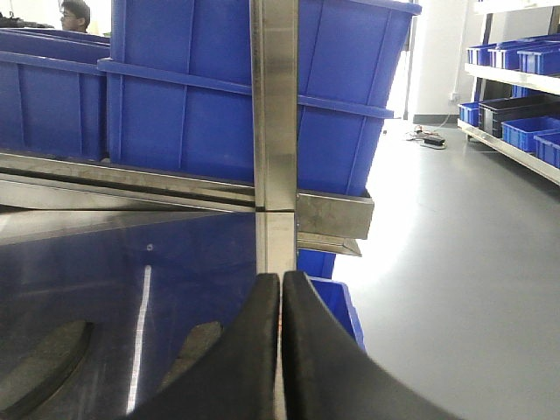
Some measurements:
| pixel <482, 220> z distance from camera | 2.79 m |
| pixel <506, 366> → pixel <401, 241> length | 1.00 m |
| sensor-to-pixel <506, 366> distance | 1.60 m |
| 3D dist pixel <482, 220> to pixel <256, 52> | 2.60 m |
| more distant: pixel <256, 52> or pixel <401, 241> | pixel <401, 241> |
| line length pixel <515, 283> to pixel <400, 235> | 0.67 m |
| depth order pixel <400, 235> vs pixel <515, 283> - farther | pixel <400, 235> |
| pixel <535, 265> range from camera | 2.27 m |
